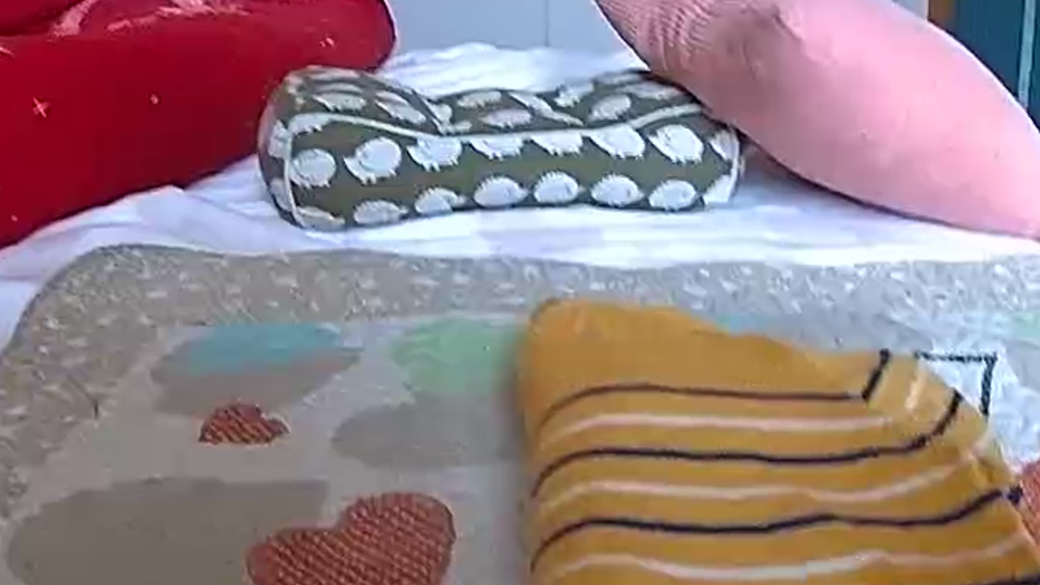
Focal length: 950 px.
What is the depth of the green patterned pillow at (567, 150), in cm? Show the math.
Physical span ≈ 41.9 cm
Opposite edges: (259, 150), (743, 150)
Apparent span = 743 - 259 = 484 px
Depth = focal length * physical span / apparent span = 950 * 41.9 / 484 = 82.2 cm
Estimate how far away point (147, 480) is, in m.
0.468
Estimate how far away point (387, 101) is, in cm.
79.7
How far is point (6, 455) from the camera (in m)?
0.480
